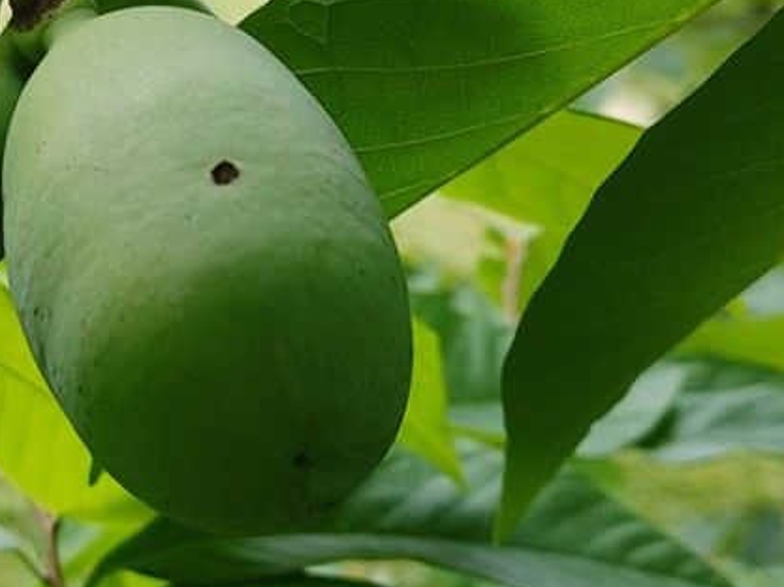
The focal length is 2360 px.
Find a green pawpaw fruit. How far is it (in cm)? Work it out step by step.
Position in the image: (202, 269)
Edges: (98, 15), (305, 525)
Apparent span = √((305 − 98)² + (525 − 15)²) = 550 px
Actual span ≈ 8.5 cm
Depth = focal length × actual span ÷ apparent span = 2360 × 8.5 ÷ 550 = 36.5 cm
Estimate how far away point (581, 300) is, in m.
0.459
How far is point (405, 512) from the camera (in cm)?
68.5
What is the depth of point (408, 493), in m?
0.690
